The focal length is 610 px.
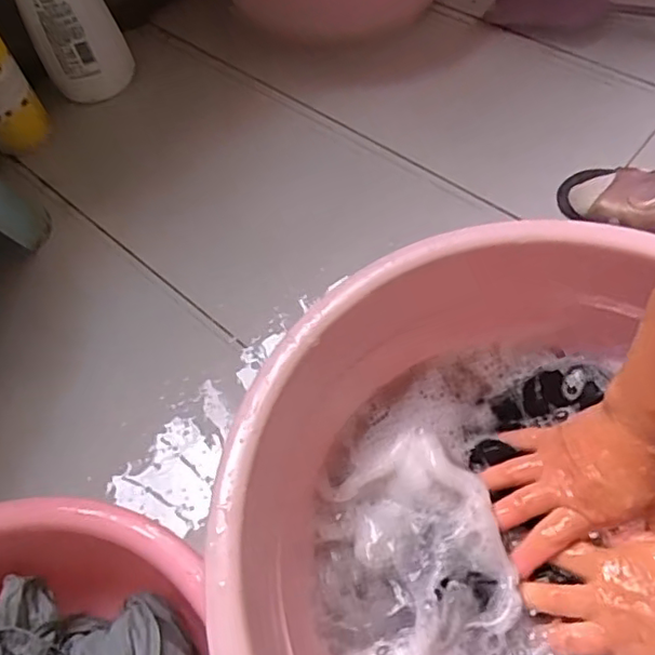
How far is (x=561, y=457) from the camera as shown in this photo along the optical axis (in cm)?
46.6

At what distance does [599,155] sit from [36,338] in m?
0.69

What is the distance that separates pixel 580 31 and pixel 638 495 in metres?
0.62

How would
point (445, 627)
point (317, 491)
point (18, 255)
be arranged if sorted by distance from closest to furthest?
1. point (445, 627)
2. point (317, 491)
3. point (18, 255)

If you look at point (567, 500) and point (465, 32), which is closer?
point (567, 500)

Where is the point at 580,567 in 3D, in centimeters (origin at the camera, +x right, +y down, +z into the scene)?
(17.6, 16.6, 44.2)

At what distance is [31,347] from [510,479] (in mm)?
525

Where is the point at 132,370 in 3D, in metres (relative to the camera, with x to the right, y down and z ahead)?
(-0.237, 0.051, 0.748)

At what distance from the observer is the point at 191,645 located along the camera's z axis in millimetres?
459

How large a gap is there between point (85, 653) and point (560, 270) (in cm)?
42.2

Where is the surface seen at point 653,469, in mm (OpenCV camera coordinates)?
(223, 96, 430)

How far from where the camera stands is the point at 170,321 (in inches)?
30.11

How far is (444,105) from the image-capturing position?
77.0 cm

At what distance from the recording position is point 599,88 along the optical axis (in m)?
0.76

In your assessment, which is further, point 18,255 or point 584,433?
point 18,255

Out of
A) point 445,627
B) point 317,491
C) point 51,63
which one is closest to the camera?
point 445,627

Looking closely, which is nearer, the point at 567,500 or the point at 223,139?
the point at 567,500

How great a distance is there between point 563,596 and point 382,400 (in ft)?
0.60

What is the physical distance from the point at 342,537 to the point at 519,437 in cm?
16.5

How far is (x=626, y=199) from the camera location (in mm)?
614

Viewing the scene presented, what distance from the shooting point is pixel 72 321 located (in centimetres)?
71.5

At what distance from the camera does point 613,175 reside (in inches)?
25.44

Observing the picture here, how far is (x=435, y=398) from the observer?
0.51 meters
